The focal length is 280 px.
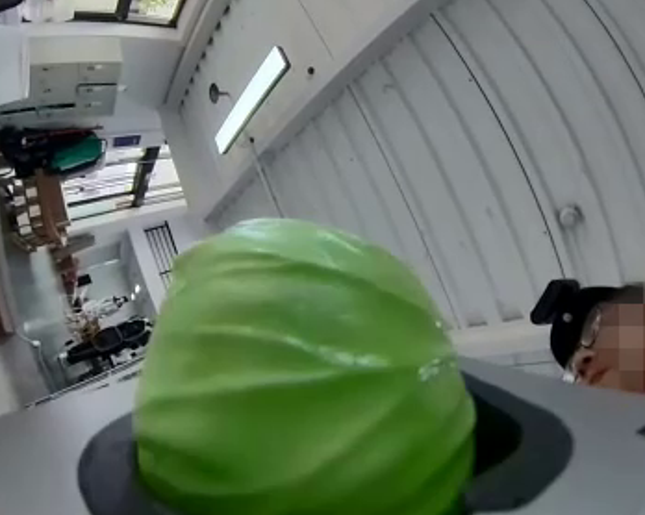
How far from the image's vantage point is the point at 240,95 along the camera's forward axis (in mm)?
2538

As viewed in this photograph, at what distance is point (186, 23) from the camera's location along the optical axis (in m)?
2.384

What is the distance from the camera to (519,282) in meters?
1.421

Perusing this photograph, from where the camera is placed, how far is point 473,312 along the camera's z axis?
5.491 feet

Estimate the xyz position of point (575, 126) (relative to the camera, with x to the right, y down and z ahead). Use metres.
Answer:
(1.221, -0.592, 0.979)

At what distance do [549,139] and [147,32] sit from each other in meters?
3.937

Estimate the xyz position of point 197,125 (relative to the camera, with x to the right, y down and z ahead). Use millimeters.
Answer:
(-1699, -1762, 3325)

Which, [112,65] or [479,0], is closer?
[479,0]

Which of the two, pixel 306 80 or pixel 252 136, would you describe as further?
pixel 252 136

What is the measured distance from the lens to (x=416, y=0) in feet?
3.475

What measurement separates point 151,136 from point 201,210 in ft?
6.874

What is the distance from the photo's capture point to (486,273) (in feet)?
5.061

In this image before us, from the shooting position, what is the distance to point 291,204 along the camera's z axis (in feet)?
8.229

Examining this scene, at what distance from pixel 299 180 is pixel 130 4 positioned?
110.48 inches

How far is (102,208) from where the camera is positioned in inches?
234.46

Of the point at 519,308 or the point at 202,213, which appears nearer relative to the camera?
the point at 519,308

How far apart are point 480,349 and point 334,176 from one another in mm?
1552

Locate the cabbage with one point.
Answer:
(304, 427)
